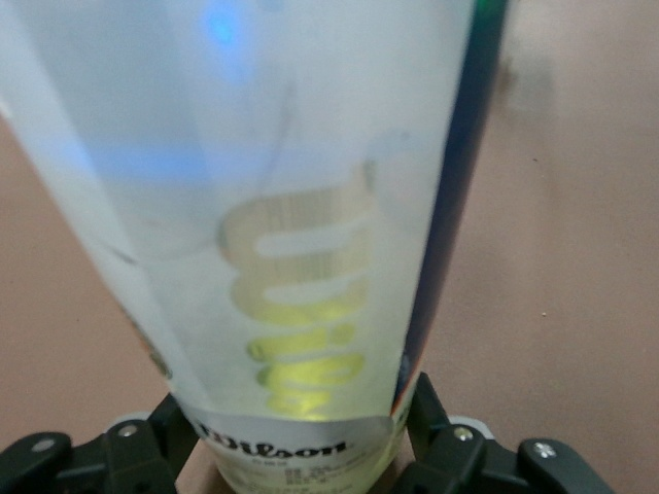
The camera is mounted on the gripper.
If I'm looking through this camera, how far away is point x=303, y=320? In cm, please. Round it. 8 cm.
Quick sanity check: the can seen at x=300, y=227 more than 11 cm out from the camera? No.
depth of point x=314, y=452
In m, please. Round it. 0.10 m.
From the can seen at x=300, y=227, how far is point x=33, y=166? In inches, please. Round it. 15 in.
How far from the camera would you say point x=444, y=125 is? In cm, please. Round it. 8 cm.
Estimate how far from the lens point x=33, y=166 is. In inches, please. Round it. 13 in.
